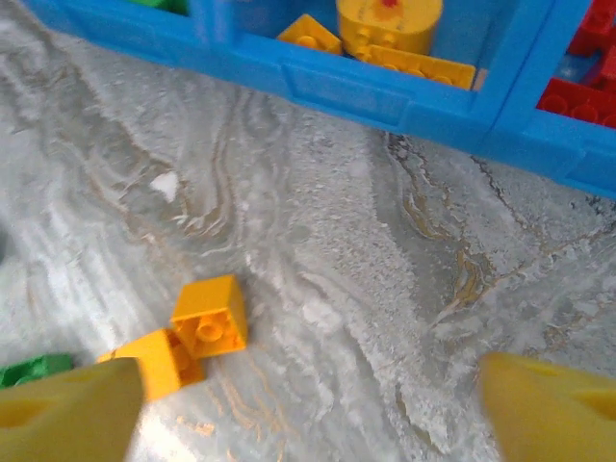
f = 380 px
Check the distance from my fingertips to the green brick at (43, 366).
7.5 inches

How far is the orange-yellow lego at (208, 320) from the end effector fingertips?
4.8 inches

